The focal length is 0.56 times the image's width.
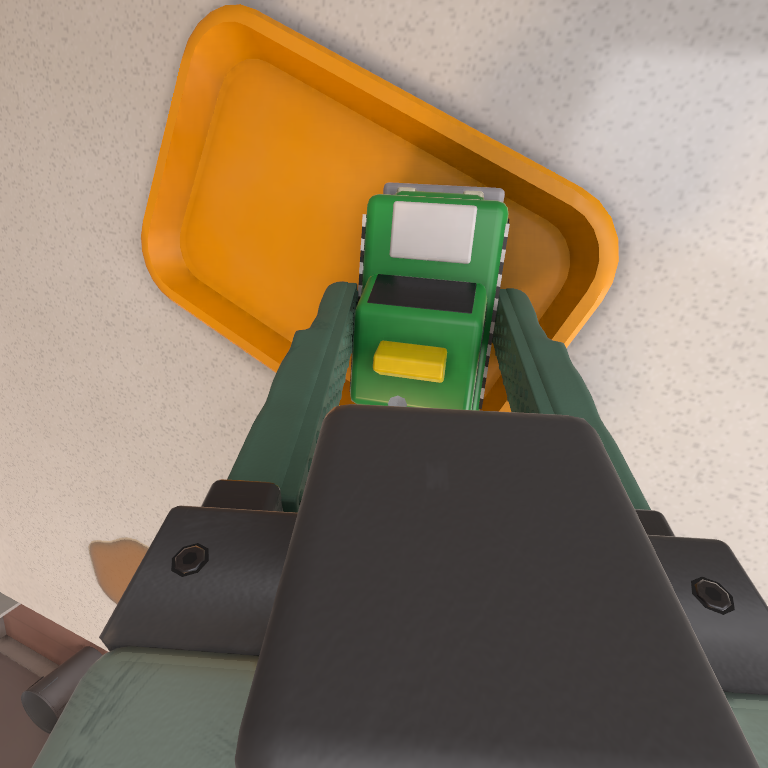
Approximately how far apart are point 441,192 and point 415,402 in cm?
7.3

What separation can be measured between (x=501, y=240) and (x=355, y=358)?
0.062 m

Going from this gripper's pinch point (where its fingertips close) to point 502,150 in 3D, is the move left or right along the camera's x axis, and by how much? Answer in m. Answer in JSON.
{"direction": "right", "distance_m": 0.028}

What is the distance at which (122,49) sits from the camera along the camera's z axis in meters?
0.222

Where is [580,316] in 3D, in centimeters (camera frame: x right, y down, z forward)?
(7.5, -2.6, 16.9)

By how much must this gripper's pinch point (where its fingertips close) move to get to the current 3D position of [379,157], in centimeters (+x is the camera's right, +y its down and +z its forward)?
(-1.7, -6.9, 2.6)

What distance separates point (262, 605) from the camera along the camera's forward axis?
2.13 inches

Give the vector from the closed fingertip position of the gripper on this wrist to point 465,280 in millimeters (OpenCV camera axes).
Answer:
(12, -6, -15)

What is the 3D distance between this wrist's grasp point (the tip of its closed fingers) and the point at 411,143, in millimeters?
74

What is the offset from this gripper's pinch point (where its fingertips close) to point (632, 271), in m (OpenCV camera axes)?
(0.082, -0.015, 0.008)

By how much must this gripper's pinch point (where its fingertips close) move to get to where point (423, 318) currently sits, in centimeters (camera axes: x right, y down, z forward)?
(-0.3, 0.8, -2.6)

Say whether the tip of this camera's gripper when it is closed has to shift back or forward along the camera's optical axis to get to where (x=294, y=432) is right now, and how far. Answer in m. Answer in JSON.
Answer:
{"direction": "back", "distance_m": 0.072}

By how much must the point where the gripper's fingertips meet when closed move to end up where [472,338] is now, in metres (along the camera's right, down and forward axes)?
(0.012, 0.015, -0.028)

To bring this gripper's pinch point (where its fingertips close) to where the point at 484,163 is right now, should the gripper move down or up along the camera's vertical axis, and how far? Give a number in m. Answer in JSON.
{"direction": "up", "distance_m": 0.055}

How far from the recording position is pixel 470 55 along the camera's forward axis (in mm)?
172

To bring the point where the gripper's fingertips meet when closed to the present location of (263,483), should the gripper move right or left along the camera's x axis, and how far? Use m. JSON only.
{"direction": "left", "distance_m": 0.037}

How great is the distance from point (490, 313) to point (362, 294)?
4.4 centimetres

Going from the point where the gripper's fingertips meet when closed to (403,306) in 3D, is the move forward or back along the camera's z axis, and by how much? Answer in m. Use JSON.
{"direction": "back", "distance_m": 0.023}

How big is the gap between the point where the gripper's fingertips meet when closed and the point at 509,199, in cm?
5.8

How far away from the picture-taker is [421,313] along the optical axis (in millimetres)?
140
